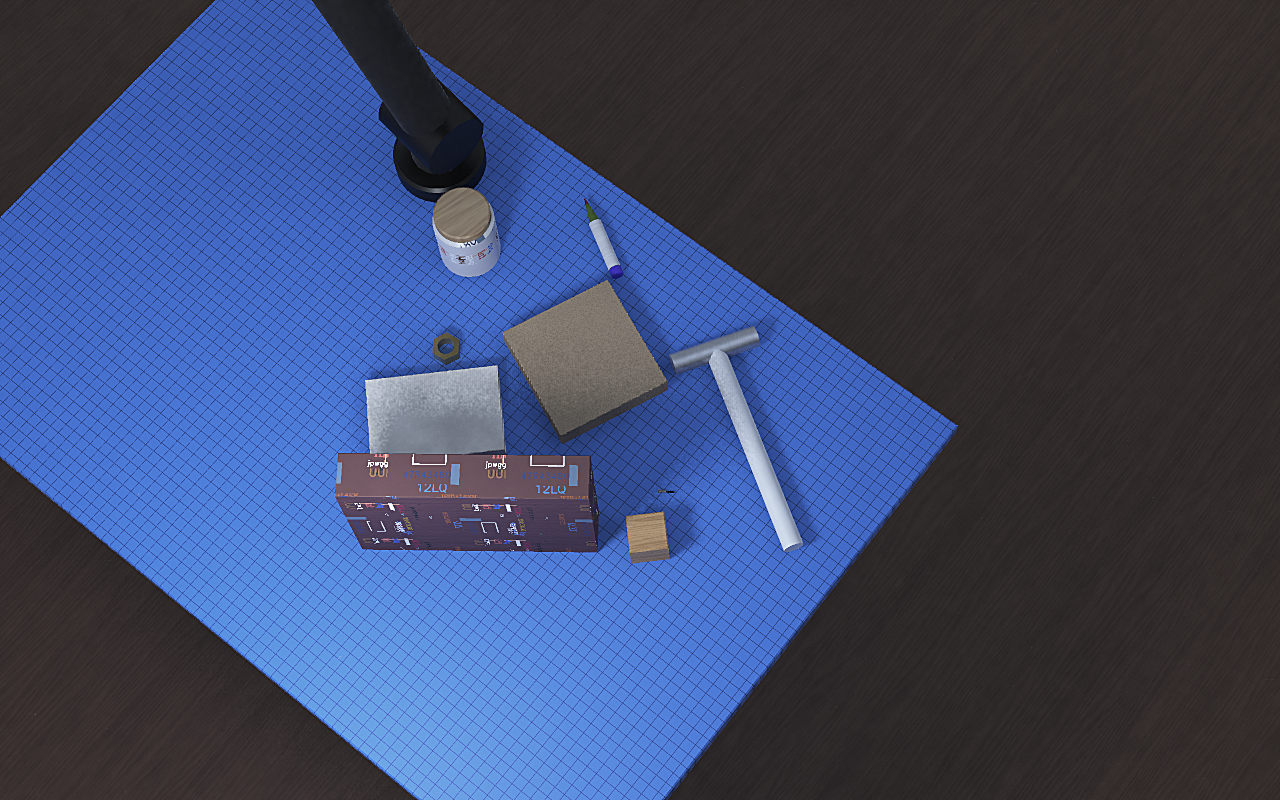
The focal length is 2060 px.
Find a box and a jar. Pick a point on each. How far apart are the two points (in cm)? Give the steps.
Box: pixel (437, 413), depth ≈ 250.3 cm
Jar: pixel (466, 232), depth ≈ 249.6 cm
Difference across the image ≈ 22.2 cm
Depth difference = 250.3 - 249.6 = 0.7 cm
Total distance = sqrt(difference across the image^2 + depth difference^2) = sqrt(22.2^2 + 0.7^2) = 22.2 cm
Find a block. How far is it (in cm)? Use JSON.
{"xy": [647, 537], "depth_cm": 241.8}
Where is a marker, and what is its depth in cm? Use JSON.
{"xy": [604, 243], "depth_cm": 259.1}
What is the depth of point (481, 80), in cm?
342.3
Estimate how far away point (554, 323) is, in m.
2.538
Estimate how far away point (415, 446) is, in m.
2.488
